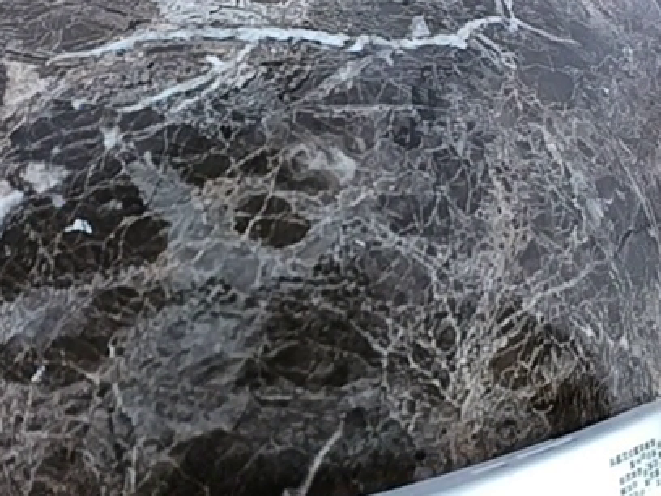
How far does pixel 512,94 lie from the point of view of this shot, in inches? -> approximately 8 in
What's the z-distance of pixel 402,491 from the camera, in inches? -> approximately 5 in
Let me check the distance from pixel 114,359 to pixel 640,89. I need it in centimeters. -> approximately 28 cm
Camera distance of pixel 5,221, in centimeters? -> approximately 11 cm
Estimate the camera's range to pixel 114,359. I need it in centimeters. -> approximately 11 cm
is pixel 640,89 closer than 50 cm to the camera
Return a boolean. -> true
